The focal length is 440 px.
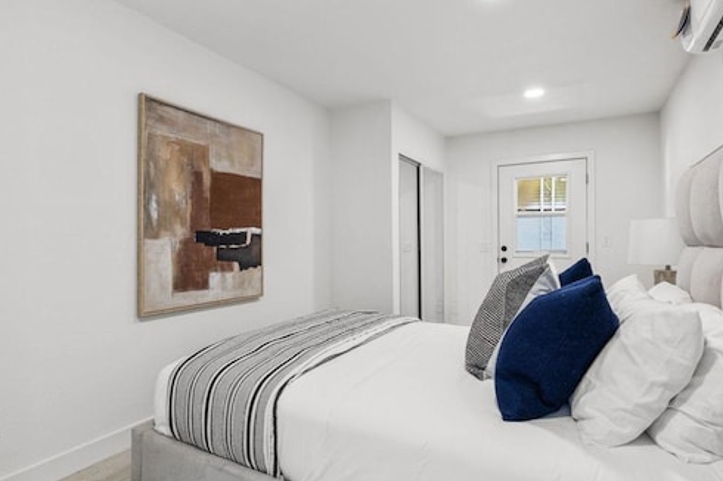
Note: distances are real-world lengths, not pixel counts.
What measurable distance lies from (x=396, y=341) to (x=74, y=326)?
1.61 meters

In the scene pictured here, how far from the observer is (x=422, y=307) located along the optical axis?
510 centimetres

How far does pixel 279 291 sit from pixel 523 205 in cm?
307

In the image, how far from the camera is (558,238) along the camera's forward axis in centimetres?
499

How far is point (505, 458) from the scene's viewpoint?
3.85 ft

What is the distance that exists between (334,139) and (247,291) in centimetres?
183

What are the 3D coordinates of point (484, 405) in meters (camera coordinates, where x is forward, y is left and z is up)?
(1.46, -0.40, -0.54)

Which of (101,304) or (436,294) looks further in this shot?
(436,294)

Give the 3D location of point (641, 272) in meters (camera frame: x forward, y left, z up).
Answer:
(4.51, -2.74, -0.32)

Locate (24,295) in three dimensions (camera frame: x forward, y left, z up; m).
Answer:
(1.92, 1.53, -0.25)

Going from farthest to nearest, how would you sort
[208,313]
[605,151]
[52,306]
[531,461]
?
[605,151] > [208,313] > [52,306] > [531,461]

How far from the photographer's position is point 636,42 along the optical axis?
9.73 feet

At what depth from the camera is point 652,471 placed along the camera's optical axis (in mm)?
1090

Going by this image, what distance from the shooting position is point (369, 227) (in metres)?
4.06

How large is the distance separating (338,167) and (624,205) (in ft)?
9.70

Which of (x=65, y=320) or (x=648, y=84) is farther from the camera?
(x=648, y=84)

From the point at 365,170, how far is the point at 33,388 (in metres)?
2.95

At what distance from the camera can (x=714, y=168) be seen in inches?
81.9

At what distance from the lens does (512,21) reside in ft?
8.77

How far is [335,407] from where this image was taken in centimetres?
143

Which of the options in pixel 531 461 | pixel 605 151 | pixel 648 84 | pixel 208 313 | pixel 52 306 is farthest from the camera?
pixel 605 151

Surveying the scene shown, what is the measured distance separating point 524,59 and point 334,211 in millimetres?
2015

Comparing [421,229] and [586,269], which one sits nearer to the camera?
[586,269]
